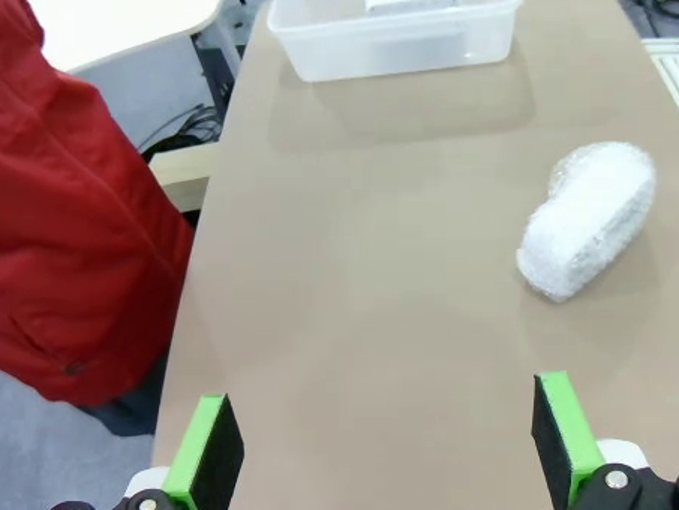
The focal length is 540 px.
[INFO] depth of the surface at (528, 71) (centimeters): 66
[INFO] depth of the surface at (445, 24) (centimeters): 62
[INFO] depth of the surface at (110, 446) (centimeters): 147
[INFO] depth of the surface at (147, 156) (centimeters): 209
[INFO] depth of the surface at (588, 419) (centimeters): 41
